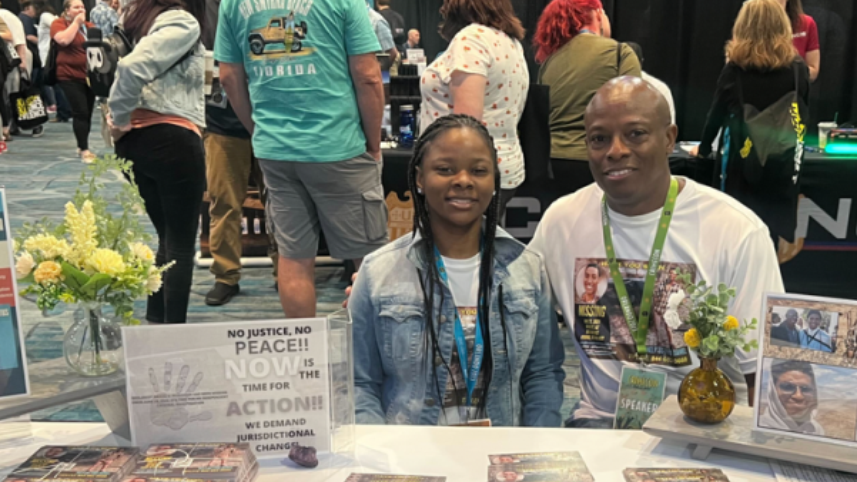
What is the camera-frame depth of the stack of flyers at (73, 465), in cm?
140.1
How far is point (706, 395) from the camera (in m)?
1.528
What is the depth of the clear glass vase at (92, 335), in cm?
156.1
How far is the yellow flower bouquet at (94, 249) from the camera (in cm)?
152.5
